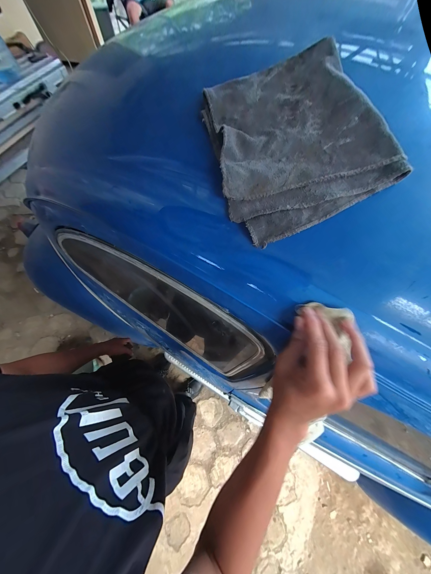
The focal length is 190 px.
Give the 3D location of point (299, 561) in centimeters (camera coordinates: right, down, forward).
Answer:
(47.0, 155.5, 105.4)

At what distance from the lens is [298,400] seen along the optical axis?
21.1 cm

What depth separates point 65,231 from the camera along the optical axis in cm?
46.6

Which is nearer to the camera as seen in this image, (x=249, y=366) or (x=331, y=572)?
(x=249, y=366)

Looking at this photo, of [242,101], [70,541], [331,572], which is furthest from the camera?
[331,572]

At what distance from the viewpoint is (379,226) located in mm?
228

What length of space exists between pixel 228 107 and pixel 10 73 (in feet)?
8.49

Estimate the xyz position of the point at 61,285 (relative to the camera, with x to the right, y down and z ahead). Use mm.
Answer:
(-705, -5, 873)

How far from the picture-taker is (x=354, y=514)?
115.8cm

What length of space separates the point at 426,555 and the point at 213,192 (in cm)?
228.9

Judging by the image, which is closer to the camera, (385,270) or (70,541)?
(70,541)

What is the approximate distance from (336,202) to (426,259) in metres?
0.12

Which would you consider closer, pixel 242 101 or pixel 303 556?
pixel 242 101

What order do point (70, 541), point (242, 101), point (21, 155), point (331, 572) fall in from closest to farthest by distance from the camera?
point (70, 541) → point (242, 101) → point (331, 572) → point (21, 155)

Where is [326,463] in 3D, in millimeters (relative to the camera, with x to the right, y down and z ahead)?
(638, 1019, 1090)

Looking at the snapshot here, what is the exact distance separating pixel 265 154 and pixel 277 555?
6.057 feet

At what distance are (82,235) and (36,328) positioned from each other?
150.4 cm

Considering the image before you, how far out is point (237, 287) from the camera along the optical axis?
26.9 centimetres

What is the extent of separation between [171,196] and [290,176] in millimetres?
158

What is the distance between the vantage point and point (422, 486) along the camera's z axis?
0.52m

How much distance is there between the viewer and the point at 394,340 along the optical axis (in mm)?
229

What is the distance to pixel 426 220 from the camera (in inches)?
8.85

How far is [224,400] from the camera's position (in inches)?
51.48
